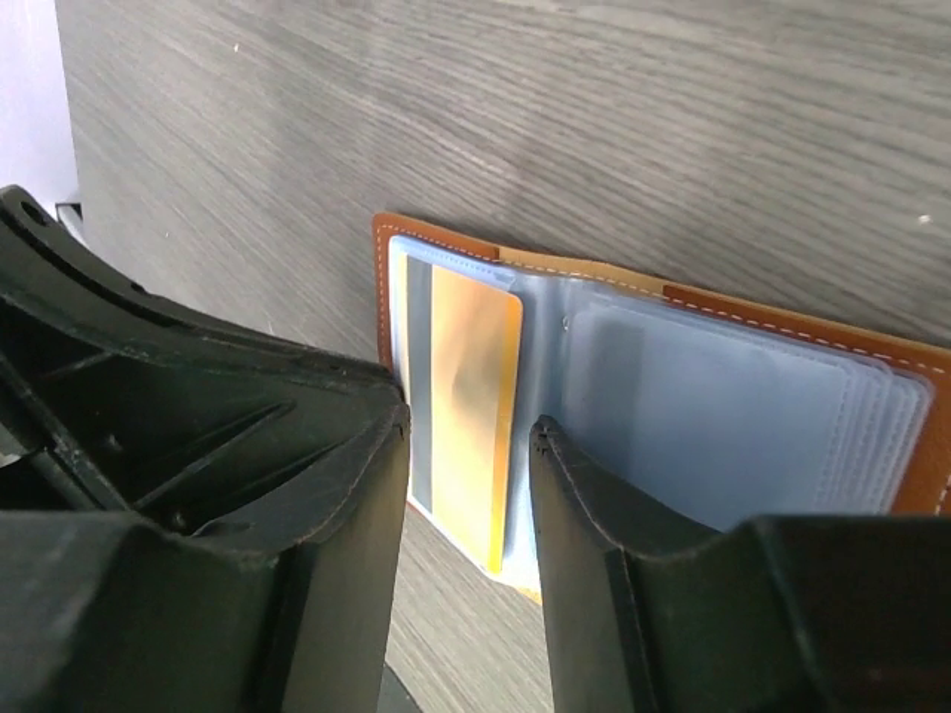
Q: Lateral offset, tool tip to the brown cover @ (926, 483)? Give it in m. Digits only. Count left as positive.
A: -0.078
